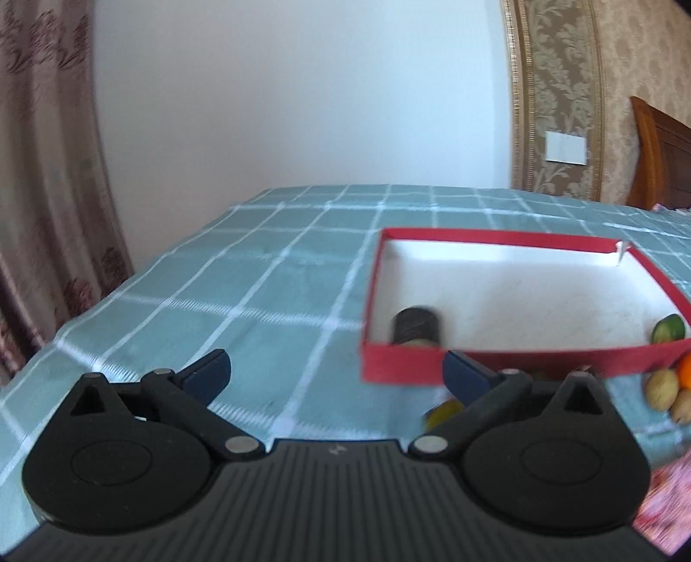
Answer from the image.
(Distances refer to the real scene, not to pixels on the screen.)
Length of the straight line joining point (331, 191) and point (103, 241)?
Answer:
76.5 cm.
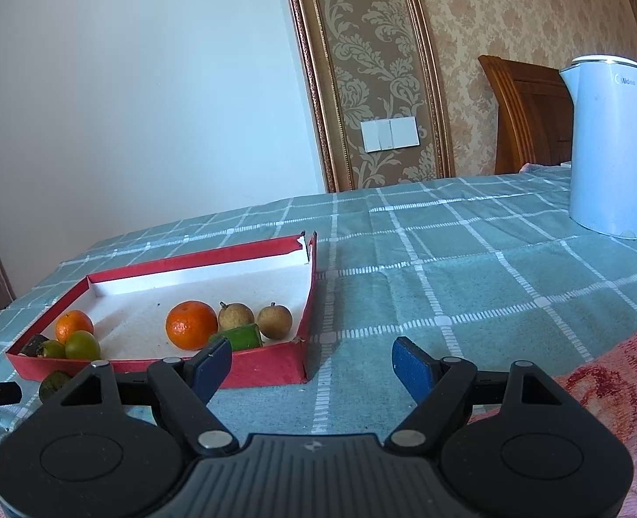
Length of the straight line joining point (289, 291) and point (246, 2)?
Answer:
91.8 cm.
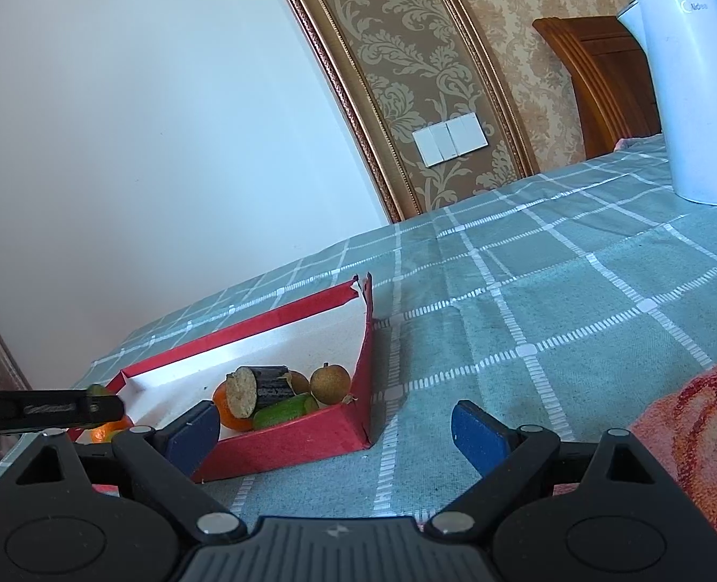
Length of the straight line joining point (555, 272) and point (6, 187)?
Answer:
130.7 cm.
